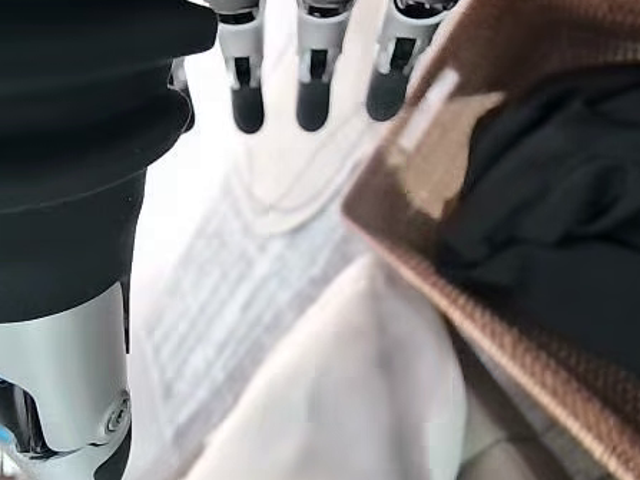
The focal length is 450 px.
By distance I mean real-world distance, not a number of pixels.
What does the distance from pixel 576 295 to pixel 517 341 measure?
5.7cm

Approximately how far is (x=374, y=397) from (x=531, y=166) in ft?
0.738

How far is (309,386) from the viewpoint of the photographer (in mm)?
380

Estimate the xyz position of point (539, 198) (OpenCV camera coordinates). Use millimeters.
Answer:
(170, -33, 386)

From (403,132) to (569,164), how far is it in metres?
0.159

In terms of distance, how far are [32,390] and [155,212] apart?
1.453 metres

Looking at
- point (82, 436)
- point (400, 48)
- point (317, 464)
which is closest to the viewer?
point (82, 436)

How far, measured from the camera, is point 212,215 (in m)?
1.147

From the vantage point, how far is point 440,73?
0.467 meters

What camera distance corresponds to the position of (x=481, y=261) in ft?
1.422

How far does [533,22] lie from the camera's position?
0.477 m

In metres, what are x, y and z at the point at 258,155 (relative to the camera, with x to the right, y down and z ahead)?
(-0.144, -0.200, 1.055)

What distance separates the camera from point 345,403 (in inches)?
14.39

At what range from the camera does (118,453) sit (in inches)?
2.93

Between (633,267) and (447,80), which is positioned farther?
(447,80)

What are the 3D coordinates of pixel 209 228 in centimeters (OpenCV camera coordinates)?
(-28.5, -2.9, 114.8)

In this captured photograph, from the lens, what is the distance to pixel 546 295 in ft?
1.258

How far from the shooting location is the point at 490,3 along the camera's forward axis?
453 millimetres

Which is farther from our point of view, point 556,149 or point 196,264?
point 196,264

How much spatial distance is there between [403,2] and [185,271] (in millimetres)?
1144

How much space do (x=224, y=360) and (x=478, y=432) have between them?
0.714 m

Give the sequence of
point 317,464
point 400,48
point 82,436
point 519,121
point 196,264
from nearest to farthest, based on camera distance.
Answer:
point 82,436
point 400,48
point 317,464
point 519,121
point 196,264

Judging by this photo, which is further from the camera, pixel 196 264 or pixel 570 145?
pixel 196 264
